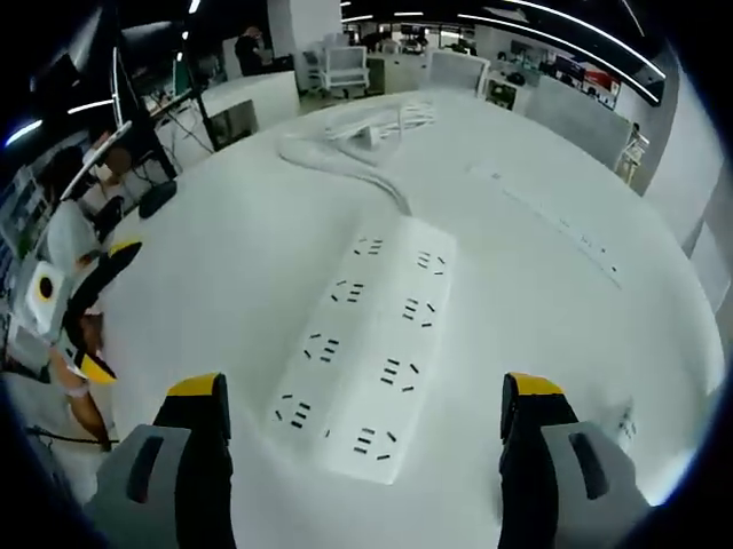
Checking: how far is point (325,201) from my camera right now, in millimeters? Relative to the camera, point (325,201) sits at a depth of 281 millimeters.
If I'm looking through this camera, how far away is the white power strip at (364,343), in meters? From the lens, the white power strip at (364,343) is about 0.155 meters away.
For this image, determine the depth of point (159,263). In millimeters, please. Point (159,263) lies at roughly 245 millimeters from the camera.
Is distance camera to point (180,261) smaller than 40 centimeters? yep
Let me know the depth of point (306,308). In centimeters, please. Relative to the camera, point (306,308) sits at a depth of 20.3 centimeters.
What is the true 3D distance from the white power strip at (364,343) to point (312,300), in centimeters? The actual distance between the white power strip at (364,343) and point (312,300) is close to 7.3 centimeters.
